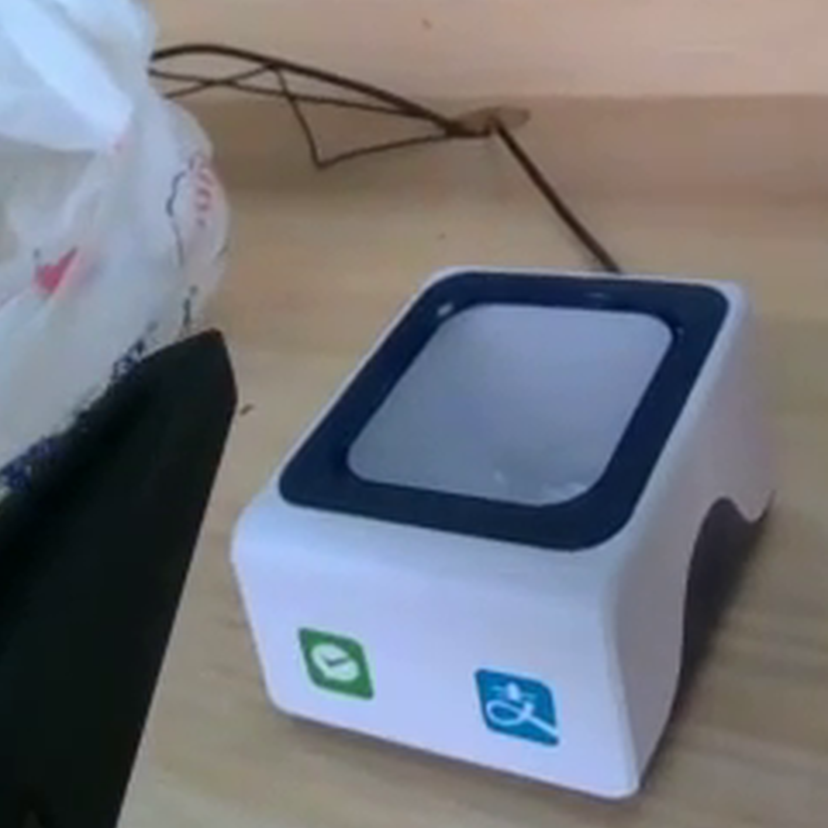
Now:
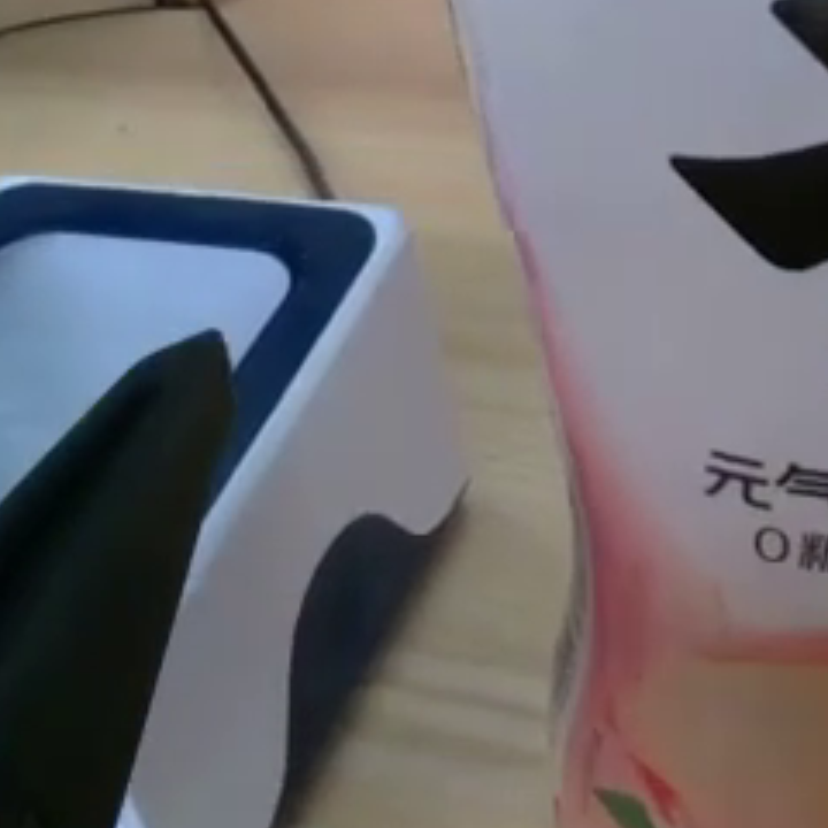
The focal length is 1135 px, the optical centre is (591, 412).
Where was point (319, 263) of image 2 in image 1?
[690, 321]
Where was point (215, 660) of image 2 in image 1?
[653, 574]
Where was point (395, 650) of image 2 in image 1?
[730, 606]
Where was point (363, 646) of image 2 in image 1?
[716, 595]
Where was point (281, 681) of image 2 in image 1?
[679, 602]
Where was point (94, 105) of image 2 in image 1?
[416, 217]
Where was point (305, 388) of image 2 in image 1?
[695, 402]
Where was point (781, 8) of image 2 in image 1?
out of view
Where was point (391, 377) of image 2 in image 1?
[737, 401]
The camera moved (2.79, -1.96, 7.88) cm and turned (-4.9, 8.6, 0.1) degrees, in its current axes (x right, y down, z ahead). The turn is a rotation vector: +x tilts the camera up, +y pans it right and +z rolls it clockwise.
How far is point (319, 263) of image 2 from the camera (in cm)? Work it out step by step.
Match in image 1: (690, 321)
Lens distortion: small
With the camera's turn undone = (690, 321) rotated by (4.9, -8.6, -0.1) degrees = (519, 222)
Shift in x = 519 - 319 = 200 px
Pixels from centre = 519 - 591 = -72 px
Depth = (focal length × move right - pixels from centre × move ahead) / shift = (1135 × 2.79 - (-72) × 7.88) / 200 = (3166.65 - (-567.36)) / 200 = 3734.01 / 200 = 18.7 cm
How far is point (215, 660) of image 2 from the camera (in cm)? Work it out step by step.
Match in image 1: (653, 574)
Lens distortion: small
With the camera's turn undone = (653, 574) rotated by (4.9, -8.6, -0.1) degrees = (483, 476)
Shift in x = 483 - 215 = 268 px
Pixels from centre = 483 - 591 = -108 px
Depth = (focal length × move right - pixels from centre × move ahead) / shift = (1135 × 2.79 - (-108) × 7.88) / 268 = (3166.65 - (-851.04)) / 268 = 4017.69 / 268 = 15.0 cm
